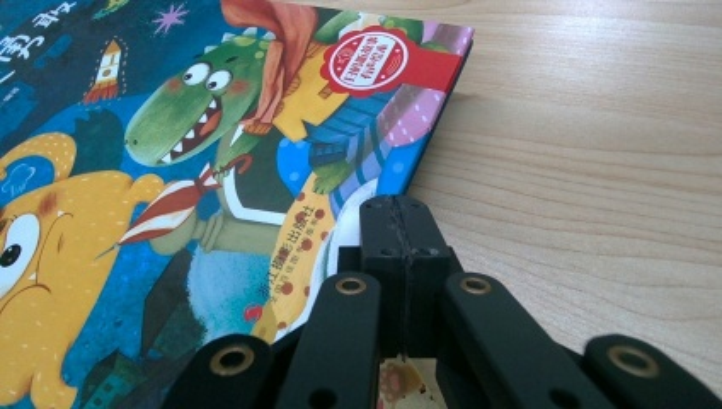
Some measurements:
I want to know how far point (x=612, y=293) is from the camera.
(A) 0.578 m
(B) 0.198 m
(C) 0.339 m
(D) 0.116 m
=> (D)
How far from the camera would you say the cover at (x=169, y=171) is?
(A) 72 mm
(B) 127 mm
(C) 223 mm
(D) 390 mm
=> (B)
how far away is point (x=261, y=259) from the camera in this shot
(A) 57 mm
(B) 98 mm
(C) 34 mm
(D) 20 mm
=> (B)
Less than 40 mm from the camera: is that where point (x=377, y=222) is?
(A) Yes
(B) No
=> (B)
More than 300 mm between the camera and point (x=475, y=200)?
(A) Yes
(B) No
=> (B)
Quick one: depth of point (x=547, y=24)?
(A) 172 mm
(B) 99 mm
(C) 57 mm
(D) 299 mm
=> (A)
